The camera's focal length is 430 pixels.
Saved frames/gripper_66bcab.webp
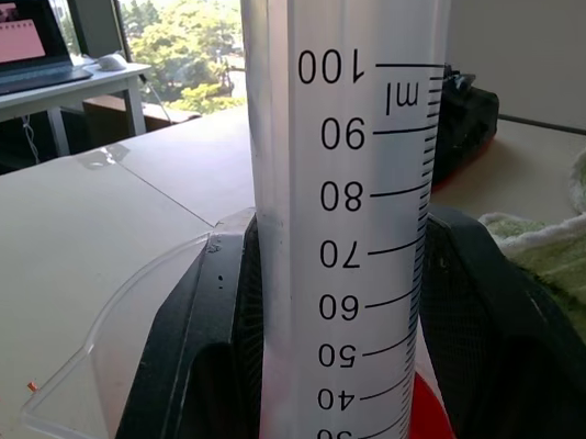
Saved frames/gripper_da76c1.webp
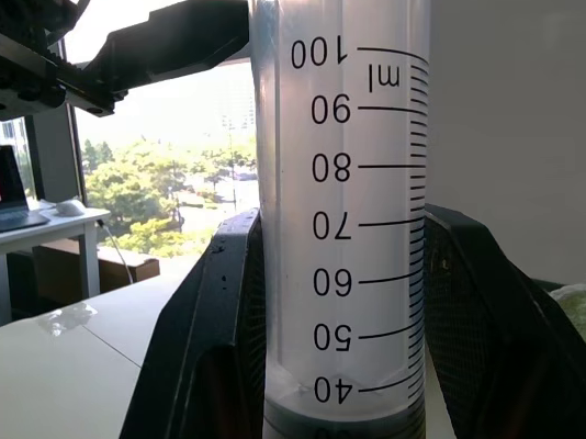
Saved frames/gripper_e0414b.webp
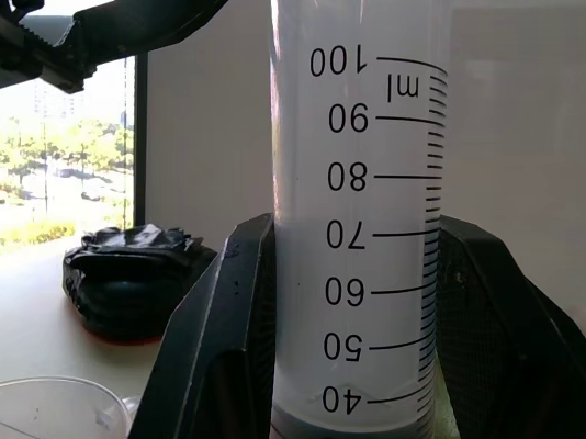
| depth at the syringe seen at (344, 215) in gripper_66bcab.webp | 6.9 cm |
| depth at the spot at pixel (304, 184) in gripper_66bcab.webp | 6.9 cm |
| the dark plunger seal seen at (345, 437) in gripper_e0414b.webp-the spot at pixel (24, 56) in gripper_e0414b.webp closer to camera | the dark plunger seal seen at (345, 437) in gripper_e0414b.webp |
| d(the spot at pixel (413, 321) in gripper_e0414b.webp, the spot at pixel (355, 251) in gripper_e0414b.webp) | 1.8 cm |
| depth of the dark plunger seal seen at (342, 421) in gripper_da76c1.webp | 8.0 cm |
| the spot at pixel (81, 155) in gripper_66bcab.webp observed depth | 56.2 cm |
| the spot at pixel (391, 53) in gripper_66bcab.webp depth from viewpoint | 6.2 cm |
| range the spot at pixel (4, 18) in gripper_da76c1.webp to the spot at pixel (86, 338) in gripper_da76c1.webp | 42.5 cm |
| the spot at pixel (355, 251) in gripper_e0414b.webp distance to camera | 7.7 cm |
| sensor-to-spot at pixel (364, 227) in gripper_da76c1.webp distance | 7.3 cm |
